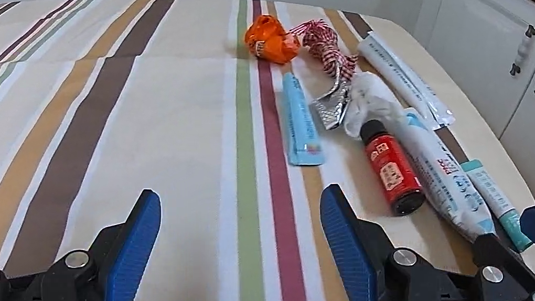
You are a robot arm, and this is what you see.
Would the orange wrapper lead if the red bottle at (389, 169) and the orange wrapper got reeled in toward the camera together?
no
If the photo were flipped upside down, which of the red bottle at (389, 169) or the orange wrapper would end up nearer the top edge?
the red bottle
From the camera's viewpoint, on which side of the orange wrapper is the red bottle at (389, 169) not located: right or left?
left
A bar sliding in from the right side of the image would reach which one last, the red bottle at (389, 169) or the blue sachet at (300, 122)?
the blue sachet
